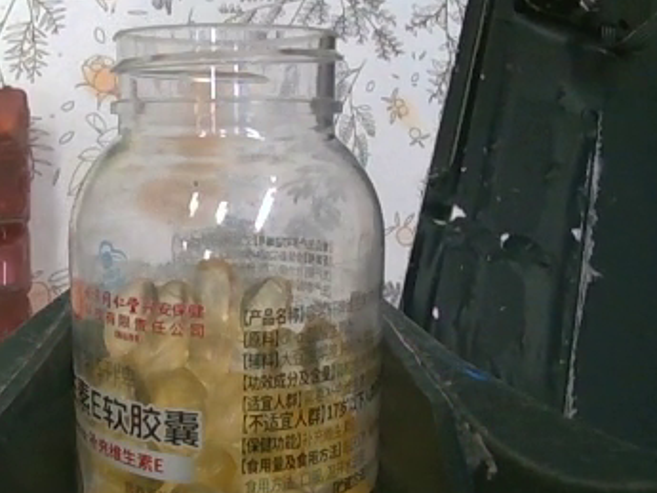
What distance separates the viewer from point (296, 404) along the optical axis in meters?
0.104

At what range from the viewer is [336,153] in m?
0.114

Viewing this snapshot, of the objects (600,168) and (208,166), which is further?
(600,168)

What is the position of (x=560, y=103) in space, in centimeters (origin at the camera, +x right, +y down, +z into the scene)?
(11.3, -7.0, 37.9)

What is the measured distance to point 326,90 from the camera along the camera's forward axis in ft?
0.356

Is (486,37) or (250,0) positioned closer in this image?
(250,0)

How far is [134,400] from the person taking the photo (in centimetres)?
10.1

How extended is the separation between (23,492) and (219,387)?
0.094 ft

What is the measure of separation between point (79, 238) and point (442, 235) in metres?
0.244

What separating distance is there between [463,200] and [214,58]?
260 millimetres

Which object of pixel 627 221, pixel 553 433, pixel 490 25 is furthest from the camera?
pixel 490 25

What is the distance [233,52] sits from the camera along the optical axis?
3.82 inches

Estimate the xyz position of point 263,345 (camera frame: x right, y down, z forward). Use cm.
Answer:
(-0.9, 1.3, 10.1)

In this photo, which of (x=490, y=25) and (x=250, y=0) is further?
(x=490, y=25)

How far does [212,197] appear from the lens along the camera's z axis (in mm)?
101

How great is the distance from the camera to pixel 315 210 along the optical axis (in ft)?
0.346

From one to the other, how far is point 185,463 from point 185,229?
32mm

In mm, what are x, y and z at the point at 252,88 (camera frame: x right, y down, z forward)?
(-10, -21, 100)

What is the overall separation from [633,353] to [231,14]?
0.767 ft

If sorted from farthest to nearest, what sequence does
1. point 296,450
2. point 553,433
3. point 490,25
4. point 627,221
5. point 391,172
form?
point 490,25
point 627,221
point 391,172
point 296,450
point 553,433

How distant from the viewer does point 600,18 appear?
15.74 inches

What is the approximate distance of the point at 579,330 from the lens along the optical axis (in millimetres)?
334

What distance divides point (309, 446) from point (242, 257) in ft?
0.093
